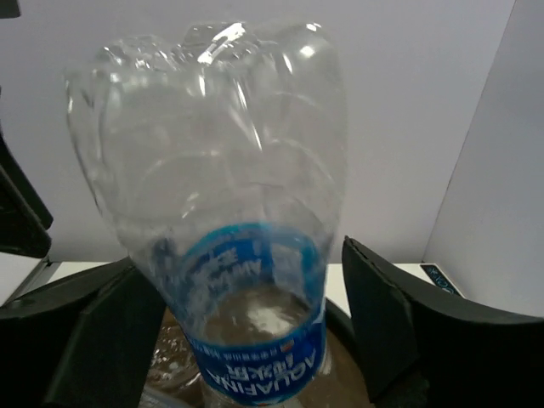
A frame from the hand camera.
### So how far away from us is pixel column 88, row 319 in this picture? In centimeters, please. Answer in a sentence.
Pixel column 88, row 319 sits 8.1 cm from the camera.

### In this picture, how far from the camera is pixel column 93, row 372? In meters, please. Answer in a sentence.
The range from the camera to pixel column 93, row 372 is 0.083 m.

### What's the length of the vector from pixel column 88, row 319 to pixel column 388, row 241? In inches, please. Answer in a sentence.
Going straight from pixel column 88, row 319 to pixel column 388, row 241 covers 25.9 in.

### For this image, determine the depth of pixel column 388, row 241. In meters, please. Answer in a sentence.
Pixel column 388, row 241 appears at a camera distance of 0.673 m.

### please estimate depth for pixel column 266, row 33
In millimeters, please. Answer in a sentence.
The z-distance from the camera to pixel column 266, row 33 is 480 mm.

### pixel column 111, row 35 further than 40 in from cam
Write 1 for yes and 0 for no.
0

